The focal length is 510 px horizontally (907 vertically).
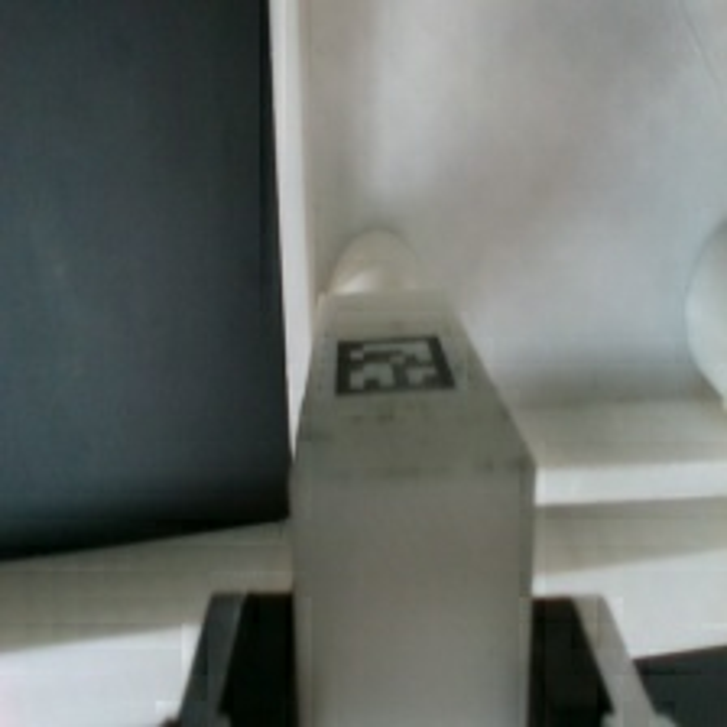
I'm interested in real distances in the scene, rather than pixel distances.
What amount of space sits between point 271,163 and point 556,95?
0.087 metres

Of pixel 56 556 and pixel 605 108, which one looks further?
pixel 56 556

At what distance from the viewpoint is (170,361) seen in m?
0.172

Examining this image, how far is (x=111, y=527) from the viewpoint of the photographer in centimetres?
18.5

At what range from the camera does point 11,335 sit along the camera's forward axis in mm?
170

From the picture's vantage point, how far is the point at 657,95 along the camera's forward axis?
0.501 feet

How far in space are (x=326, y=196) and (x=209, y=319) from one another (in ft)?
0.151

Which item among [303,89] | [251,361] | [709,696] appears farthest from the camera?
[709,696]

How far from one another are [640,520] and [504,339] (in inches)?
2.13

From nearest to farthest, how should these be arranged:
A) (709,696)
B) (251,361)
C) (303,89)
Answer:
(303,89) → (251,361) → (709,696)

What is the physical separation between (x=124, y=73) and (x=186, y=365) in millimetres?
54

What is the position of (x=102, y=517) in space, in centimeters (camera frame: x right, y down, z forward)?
(-9.5, 3.2, 18.4)

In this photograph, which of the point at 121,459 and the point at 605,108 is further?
the point at 121,459

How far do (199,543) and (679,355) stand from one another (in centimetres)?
16.4

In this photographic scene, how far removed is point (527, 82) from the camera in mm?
152

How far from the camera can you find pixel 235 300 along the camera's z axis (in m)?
0.168

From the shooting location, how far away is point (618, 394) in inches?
6.77

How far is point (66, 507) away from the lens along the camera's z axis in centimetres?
18.3

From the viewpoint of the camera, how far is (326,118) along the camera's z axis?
0.504 feet

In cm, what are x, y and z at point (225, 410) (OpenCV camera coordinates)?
(-4.9, 1.0, 17.6)

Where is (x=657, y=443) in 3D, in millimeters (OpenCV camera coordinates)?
(89, 15, 159)

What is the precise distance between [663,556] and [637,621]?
0.014m
